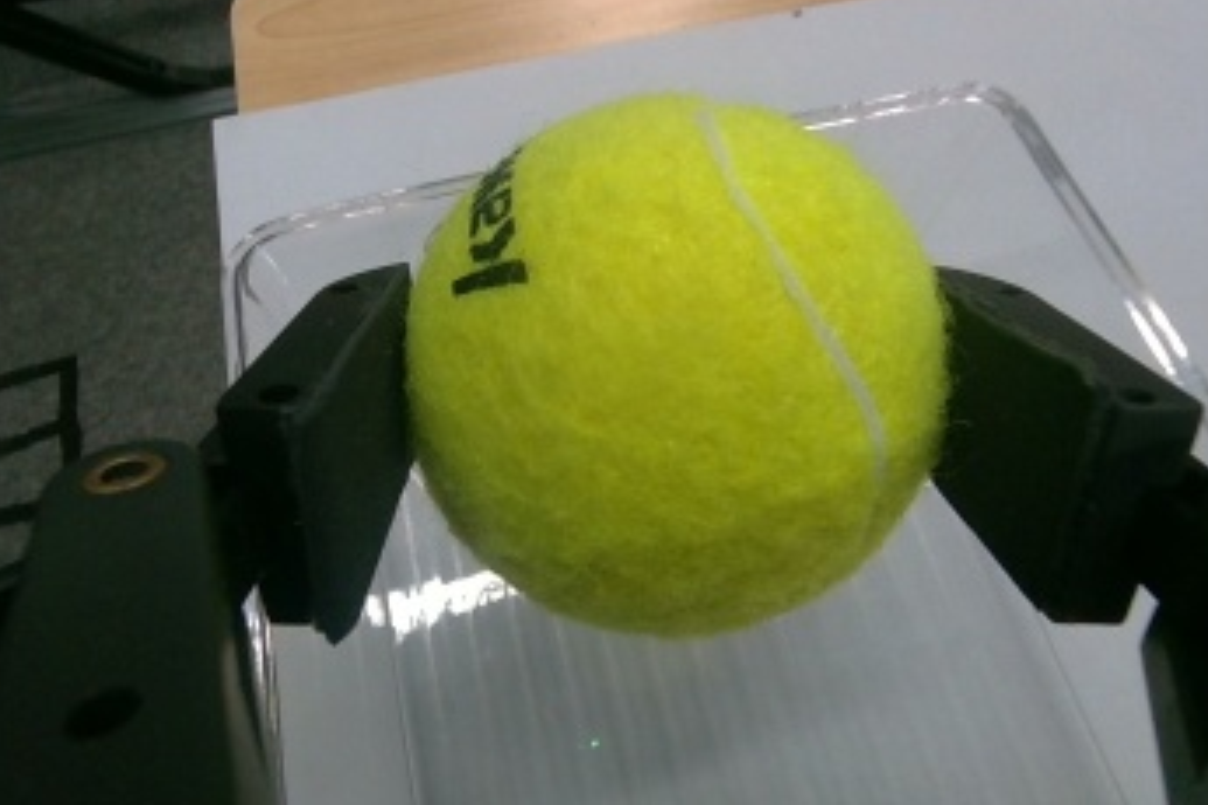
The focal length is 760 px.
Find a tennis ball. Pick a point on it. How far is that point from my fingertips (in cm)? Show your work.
Where the fingertips would meet: pixel (649, 352), depth ≈ 10.8 cm
Tennis ball: pixel (674, 355), depth ≈ 7.7 cm
Forward = object depth - fingertip depth = 7.7 - 10.8 = -3.1 cm
Right of the fingertips ≈ 0.1 cm
Down from the fingertips ≈ 0.2 cm
Straight-line distance = √(forward² + right² + down²) = √((-3.1)² + 0.1² + 0.2²) = 3.1 cm
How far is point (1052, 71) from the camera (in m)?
0.258
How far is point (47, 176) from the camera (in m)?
1.103
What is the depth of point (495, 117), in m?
0.251
